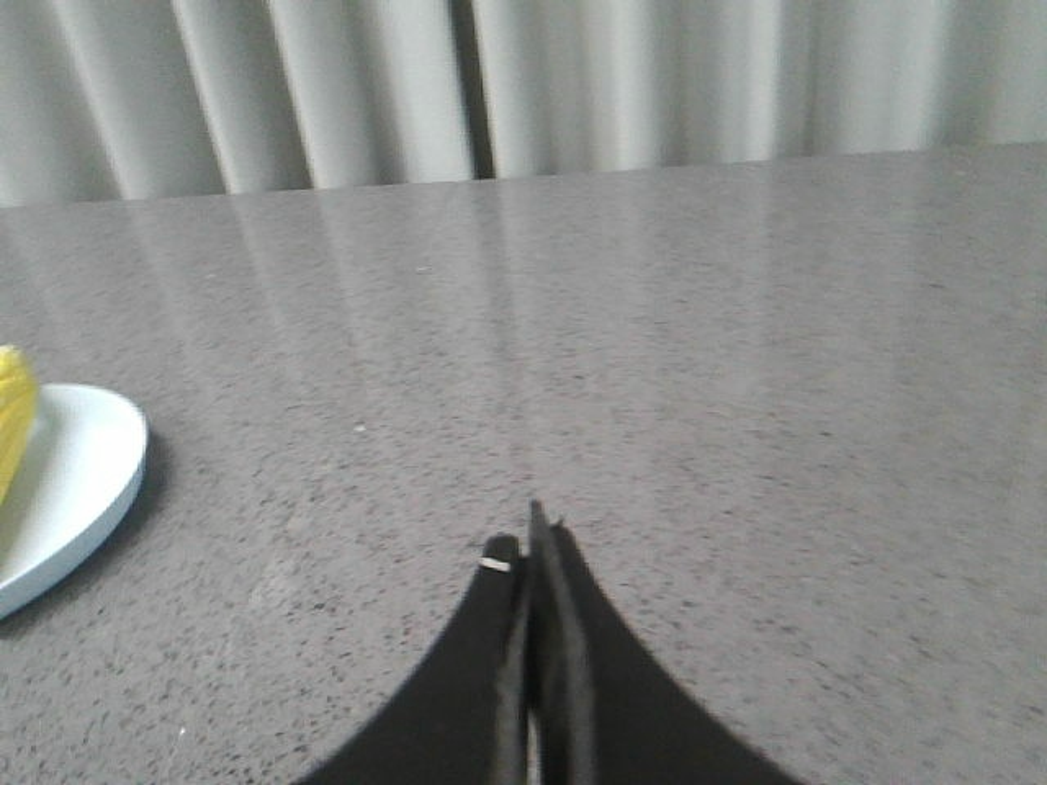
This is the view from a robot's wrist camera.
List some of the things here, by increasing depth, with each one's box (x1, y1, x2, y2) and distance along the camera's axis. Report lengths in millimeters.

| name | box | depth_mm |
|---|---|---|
| white plate | [0, 384, 147, 618] | 388 |
| white curtain | [0, 0, 1047, 206] | 747 |

